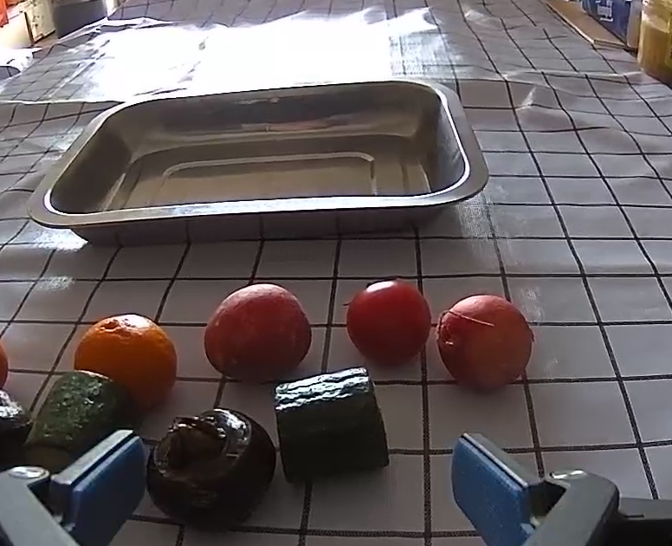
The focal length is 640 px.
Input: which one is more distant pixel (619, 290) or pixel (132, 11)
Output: pixel (132, 11)
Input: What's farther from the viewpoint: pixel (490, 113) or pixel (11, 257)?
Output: pixel (490, 113)
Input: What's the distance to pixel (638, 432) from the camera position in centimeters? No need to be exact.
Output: 22
